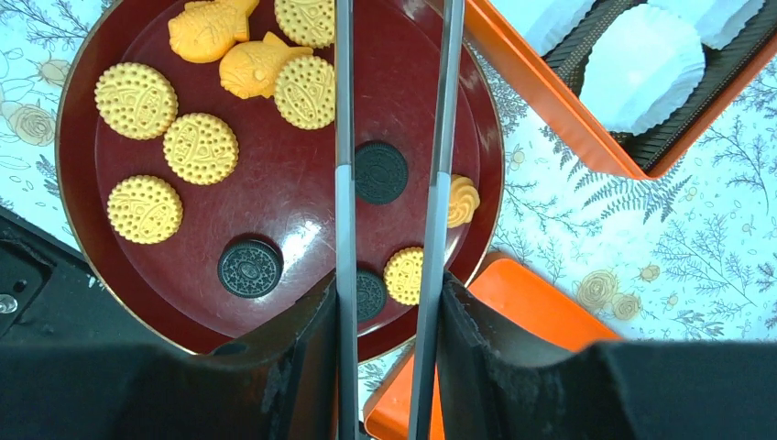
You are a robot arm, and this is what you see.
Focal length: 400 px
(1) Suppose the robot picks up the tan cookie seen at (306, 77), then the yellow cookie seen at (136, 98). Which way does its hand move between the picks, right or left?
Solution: left
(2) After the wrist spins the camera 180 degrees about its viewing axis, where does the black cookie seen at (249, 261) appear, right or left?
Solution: right
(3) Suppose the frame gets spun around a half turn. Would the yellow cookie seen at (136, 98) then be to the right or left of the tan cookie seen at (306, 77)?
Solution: right
